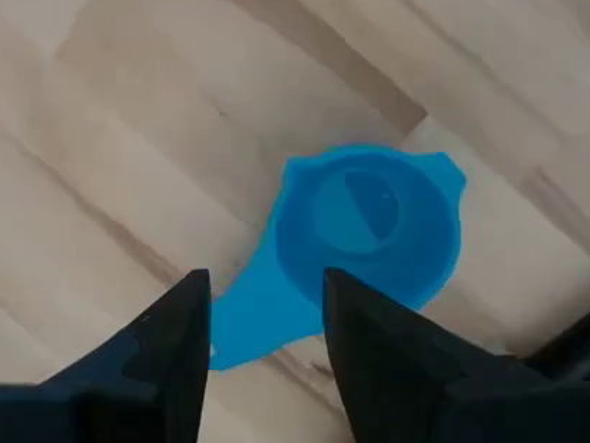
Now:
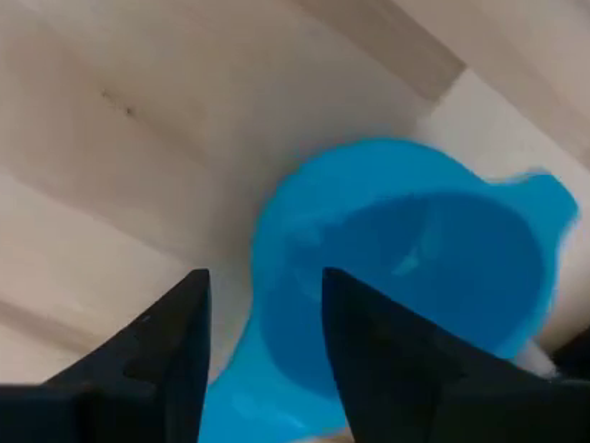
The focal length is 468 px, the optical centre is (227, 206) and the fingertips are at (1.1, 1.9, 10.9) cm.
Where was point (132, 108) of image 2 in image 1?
[224, 112]
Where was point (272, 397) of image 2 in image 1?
[281, 294]
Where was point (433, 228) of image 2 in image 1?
[398, 211]
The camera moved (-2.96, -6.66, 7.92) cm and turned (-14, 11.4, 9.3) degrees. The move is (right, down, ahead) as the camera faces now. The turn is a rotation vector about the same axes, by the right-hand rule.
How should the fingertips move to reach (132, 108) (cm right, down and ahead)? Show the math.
In image 1: (224, 112)
Lens distortion: small
Without the rotation = (224, 112) rotated by (14, -11.4, -9.3) degrees = (98, -10)
Parallax in y = -10 - 108 = -118 px
Pixels from centre = -10 - 206 = -216 px
Depth = (focal length * move down - pixels from centre * move ahead) / parallax = (468 * (-6.66) - (-216) * 7.92) / (-118) = (-3116.88 - (-1710.72)) / (-118) = -1406.16 / (-118) = 11.9 cm
Right of the camera = (x - centre x) * depth / focal length = (132 - 227) * 11.9 / 468 = -2.4 cm
Down from the camera = (y - centre y) * depth / focal length = (108 - 206) * 11.9 / 468 = -2.5 cm
Offset = (right, down, depth) - fingertips = (-2.4, -2.5, 11.9) - (1.1, 1.9, 10.9) = (-3.5, -4.4, 1.0) cm
Between the fingers? no
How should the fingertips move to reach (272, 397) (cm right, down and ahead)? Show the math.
In image 1: (281, 294)
Lens distortion: small
Without the rotation = (281, 294) rotated by (14, -11.4, -9.3) degrees = (191, 176)
Parallax in y = 176 - 397 = -221 px
Pixels from centre = 176 - 206 = -30 px
Depth = (focal length * move down - pixels from centre * move ahead) / parallax = (468 * (-6.66) - (-30) * 7.92) / (-221) = (-3116.88 - (-237.6)) / (-221) = -2879.28 / (-221) = 13.0 cm
Right of the camera = (x - centre x) * depth / focal length = (272 - 227) * 13.0 / 468 = 1.2 cm
Down from the camera = (y - centre y) * depth / focal length = (397 - 206) * 13.0 / 468 = 5.3 cm
Offset = (right, down, depth) - fingertips = (1.2, 5.3, 13.0) - (1.1, 1.9, 10.9) = (0.1, 3.4, 2.1) cm
Between the fingers? no
